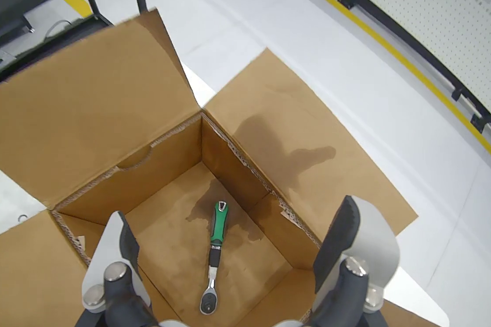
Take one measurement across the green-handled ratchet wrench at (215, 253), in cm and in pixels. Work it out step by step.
Actual size ≈ 19.5 cm
Opposite edges: (206, 314), (223, 200)
Apparent size = √((223 − 206)² + (314 − 200)²) = 115 px
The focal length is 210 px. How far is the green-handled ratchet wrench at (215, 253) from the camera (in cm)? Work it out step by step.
Depth = focal length × actual size / apparent size = 210 × 19.5 / 115 = 35.6 cm
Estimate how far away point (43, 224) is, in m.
0.230
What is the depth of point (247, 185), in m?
0.336
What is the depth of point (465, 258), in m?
1.257
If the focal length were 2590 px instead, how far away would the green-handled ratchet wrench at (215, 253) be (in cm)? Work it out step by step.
Depth = focal length × actual size / apparent size = 2590 × 19.5 / 115 = 439.2 cm
